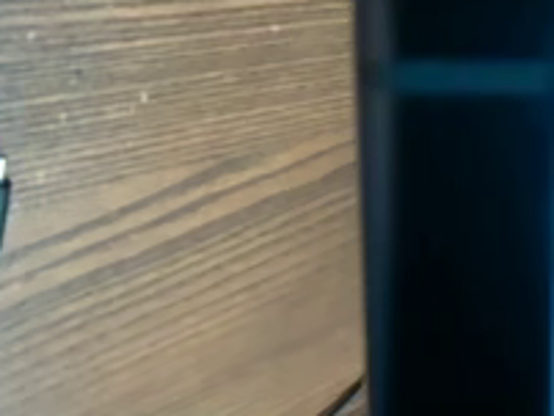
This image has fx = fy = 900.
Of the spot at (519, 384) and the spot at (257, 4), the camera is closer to the spot at (519, 384).
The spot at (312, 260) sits 356 mm from the camera.
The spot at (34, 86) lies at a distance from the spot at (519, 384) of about 195 mm.
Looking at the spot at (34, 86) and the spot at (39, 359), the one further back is the spot at (39, 359).
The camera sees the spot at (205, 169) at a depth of 288 mm.
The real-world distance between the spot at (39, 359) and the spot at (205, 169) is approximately 79 mm.
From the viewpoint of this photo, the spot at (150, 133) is 266 mm away.
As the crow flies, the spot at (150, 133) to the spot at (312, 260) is 111 mm.
